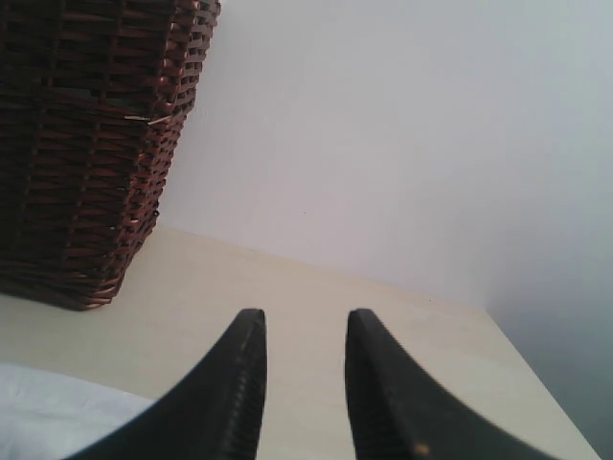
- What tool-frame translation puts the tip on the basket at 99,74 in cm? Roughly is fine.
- 16 centimetres left, 4 centimetres up and 30 centimetres forward.
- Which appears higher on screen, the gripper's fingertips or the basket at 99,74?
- The basket at 99,74.
